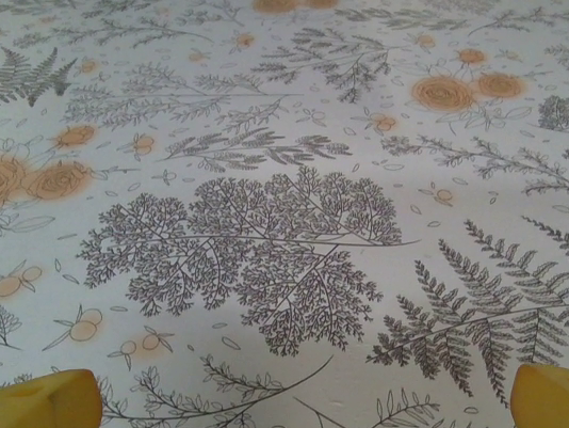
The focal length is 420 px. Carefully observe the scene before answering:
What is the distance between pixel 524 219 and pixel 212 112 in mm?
193

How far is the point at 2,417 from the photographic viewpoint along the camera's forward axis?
0.230 ft

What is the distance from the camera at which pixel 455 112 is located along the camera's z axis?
0.261 meters

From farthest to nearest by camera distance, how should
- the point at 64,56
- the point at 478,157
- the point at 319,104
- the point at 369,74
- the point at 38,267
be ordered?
the point at 64,56 → the point at 369,74 → the point at 319,104 → the point at 478,157 → the point at 38,267

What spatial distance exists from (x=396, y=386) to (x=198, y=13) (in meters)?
0.338

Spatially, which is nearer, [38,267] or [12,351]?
[12,351]

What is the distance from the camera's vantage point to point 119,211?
219 mm

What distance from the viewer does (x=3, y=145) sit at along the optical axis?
0.259 meters

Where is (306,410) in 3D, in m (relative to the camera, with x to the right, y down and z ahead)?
(0.008, 0.073, 0.151)

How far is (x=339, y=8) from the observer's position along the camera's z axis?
362 mm

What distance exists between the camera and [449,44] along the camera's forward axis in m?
0.316

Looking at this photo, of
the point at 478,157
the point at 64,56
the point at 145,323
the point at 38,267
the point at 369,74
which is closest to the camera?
the point at 145,323

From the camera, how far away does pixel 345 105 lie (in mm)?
271

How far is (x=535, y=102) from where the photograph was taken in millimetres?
265

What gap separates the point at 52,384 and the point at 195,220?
134mm

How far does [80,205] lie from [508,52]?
1.014 ft

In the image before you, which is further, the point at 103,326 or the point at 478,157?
the point at 478,157

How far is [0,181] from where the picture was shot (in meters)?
0.239

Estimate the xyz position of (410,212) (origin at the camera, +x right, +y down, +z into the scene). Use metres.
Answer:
(0.064, -0.001, 0.210)

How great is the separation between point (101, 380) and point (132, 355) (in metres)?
0.014

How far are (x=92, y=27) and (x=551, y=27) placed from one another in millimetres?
376

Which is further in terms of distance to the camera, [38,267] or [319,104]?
[319,104]

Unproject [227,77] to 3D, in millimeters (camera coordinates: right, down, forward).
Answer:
(-40, -96, 298)
